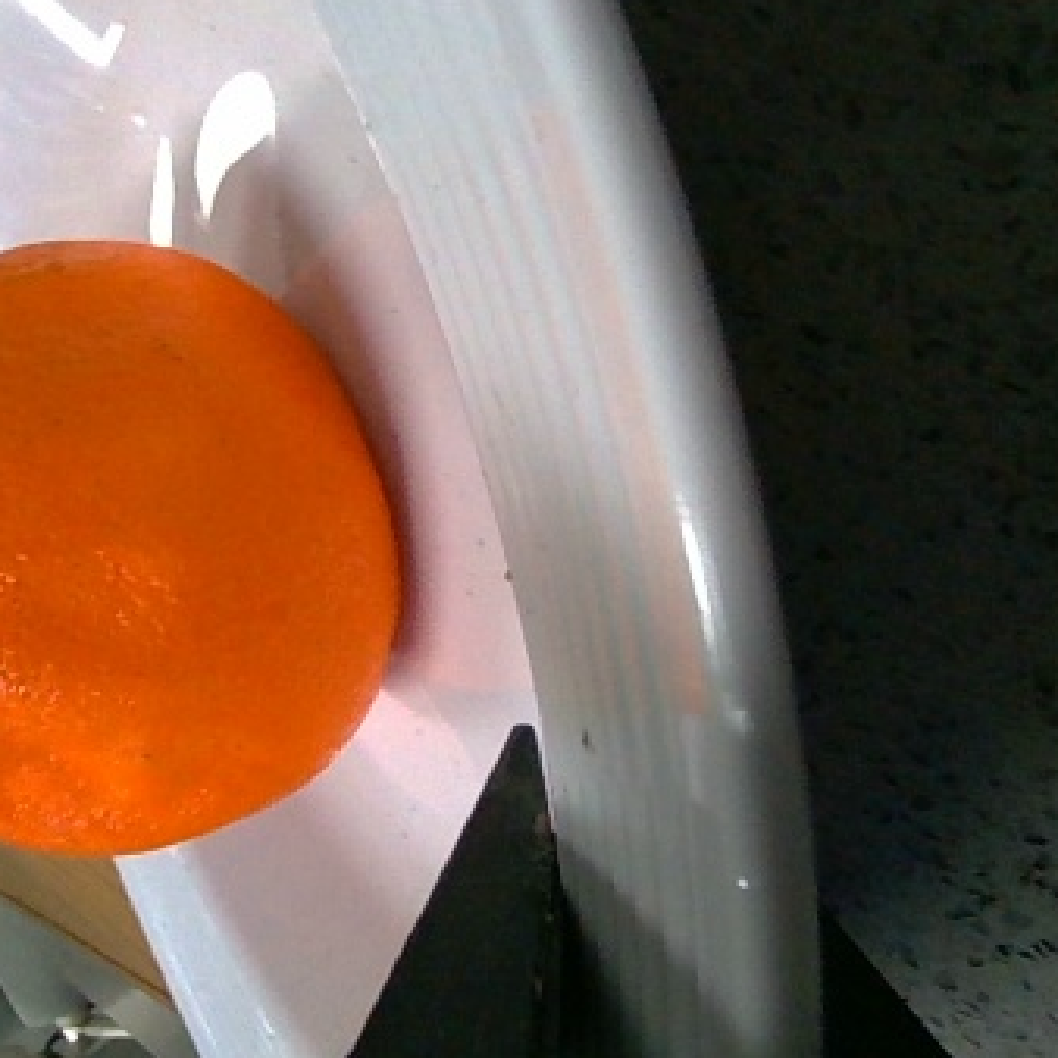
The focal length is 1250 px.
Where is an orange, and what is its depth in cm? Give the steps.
Pixel: (123, 508)
Edge pixels: (51, 246), (208, 830)
Span in the image = √((208 − 51)² + (830 − 246)²) = 605 px
Actual span ≈ 6.8 cm
Depth = focal length × actual span ÷ span in the image = 1250 × 6.8 ÷ 605 = 14.0 cm
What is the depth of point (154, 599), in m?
0.128
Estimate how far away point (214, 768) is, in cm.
13.6
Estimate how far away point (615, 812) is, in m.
0.072
